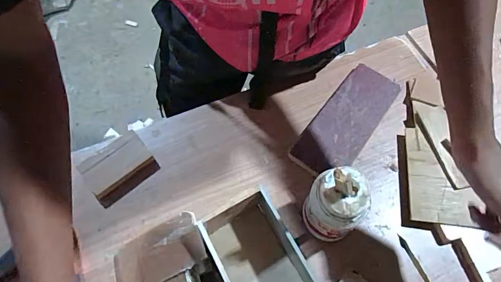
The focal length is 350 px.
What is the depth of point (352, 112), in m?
0.605
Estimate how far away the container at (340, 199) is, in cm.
47.9
